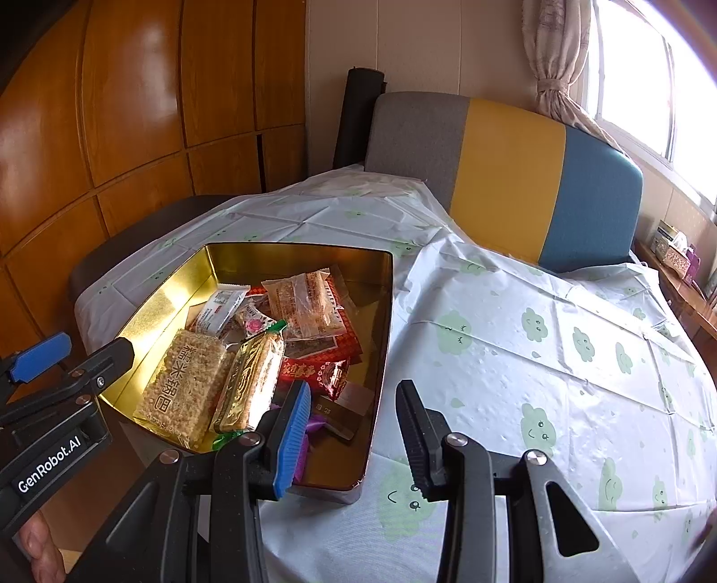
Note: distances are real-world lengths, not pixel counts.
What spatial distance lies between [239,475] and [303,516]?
0.143 metres

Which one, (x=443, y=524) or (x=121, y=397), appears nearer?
(x=443, y=524)

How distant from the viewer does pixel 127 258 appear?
0.454 m

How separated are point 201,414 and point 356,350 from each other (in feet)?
0.495

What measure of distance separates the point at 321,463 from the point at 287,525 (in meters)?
0.057

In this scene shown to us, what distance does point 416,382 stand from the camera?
0.814ft

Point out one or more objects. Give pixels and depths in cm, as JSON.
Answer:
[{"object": "golden cracker pack", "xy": [251, 377], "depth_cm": 19.4}, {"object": "tablecloth", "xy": [538, 359], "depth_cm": 27.0}]

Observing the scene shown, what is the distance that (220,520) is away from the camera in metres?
0.043

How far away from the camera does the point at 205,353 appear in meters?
0.225

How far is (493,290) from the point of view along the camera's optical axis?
0.361m

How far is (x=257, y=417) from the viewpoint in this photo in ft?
0.585

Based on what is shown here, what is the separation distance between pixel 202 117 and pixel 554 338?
3.974 feet

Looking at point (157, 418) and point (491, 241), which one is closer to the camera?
point (157, 418)

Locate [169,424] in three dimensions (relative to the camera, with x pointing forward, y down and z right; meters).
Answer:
(0.180, 0.093, -0.153)

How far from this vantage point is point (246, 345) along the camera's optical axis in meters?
0.228

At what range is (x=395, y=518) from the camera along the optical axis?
15.5 centimetres

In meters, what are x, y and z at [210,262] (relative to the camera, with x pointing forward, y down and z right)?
(0.372, -0.077, -0.213)
